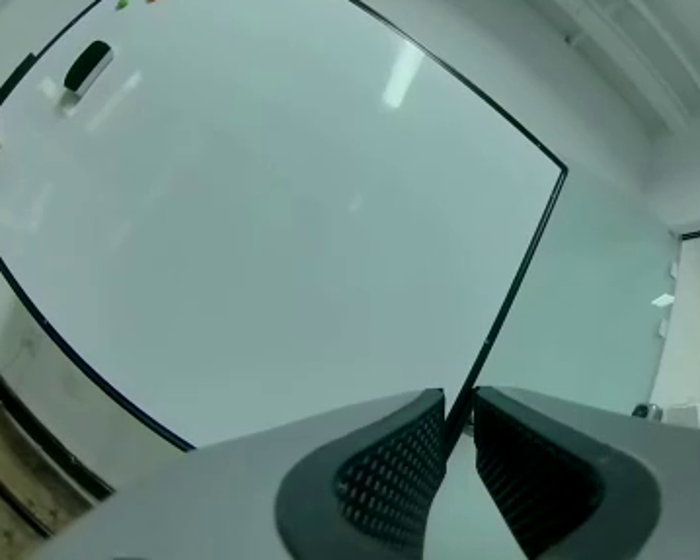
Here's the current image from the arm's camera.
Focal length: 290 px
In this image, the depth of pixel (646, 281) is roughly 0.910 m.
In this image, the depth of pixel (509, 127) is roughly 0.558 m.
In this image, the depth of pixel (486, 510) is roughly 0.900 m.
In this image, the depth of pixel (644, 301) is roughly 0.899 m.
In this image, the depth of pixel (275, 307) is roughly 0.498 m.
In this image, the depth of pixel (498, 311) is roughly 0.527 m.
